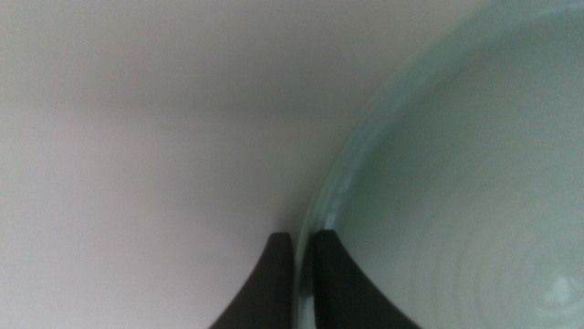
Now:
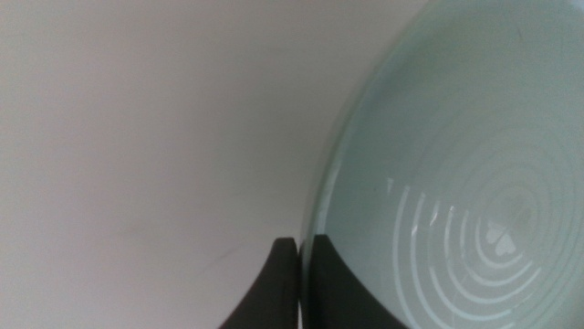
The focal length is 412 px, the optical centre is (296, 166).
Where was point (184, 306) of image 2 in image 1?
out of view
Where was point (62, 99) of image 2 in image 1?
out of view
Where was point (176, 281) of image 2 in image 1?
out of view
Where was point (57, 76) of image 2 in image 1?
out of view
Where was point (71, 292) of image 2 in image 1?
out of view
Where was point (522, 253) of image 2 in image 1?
out of view
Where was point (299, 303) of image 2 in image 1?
on the gripper
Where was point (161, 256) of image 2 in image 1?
out of view
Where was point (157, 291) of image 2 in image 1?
out of view
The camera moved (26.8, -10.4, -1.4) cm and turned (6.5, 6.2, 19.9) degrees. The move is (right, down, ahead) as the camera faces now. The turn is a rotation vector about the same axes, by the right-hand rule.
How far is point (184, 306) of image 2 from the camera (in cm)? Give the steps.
Match in image 1: out of view, so can't triangulate
Depth by eye: about 19.1 cm
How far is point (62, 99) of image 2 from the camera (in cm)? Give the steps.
Match in image 1: out of view, so can't triangulate
Depth by eye: about 17.7 cm
